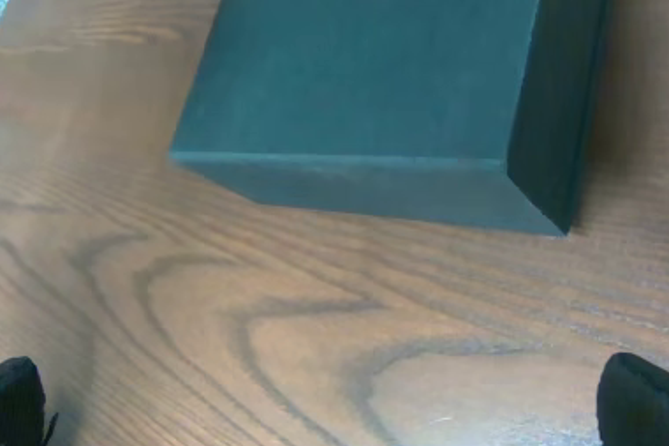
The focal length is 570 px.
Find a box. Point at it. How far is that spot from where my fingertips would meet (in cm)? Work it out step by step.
Where the fingertips would meet: at (310, 401), depth ≈ 9.5 cm
Box: at (389, 99), depth ≈ 23.9 cm
Ahead = object depth - fingertip depth = 23.9 - 9.5 = 14.4 cm
Right of the fingertips ≈ 3.3 cm
Down from the fingertips ≈ -7.3 cm
Total distance = √(ahead² + right² + down²) = √(14.4² + 3.3² + (-7.3)²) = 16.5 cm
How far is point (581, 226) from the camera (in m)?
0.26
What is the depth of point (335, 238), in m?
0.34
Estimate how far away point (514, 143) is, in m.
0.20
